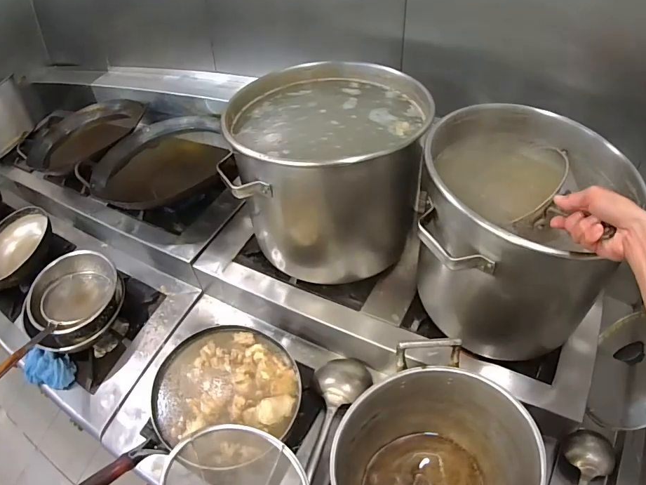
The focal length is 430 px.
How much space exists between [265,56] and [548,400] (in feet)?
3.311

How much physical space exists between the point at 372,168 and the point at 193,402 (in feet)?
1.676

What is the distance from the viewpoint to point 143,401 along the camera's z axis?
32.12 inches

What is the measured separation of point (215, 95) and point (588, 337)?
3.593ft

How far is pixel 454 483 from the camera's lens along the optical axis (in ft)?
2.098

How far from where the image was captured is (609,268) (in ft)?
1.833

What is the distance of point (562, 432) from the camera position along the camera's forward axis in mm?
662

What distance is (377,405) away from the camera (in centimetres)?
64.2

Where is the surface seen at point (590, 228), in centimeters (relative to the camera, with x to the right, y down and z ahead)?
(29.6, -2.3, 41.4)

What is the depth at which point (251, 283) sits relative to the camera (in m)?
0.890

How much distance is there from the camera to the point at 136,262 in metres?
1.059

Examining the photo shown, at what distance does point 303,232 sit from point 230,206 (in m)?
0.299

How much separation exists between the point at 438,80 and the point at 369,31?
187 mm

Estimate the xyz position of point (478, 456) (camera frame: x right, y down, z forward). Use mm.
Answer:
(273, 380, 665)

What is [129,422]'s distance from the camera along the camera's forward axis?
778mm

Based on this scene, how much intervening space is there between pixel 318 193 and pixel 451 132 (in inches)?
9.71

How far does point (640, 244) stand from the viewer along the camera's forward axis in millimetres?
359

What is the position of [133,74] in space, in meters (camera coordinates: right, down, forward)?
(-0.633, -0.563, 1.253)
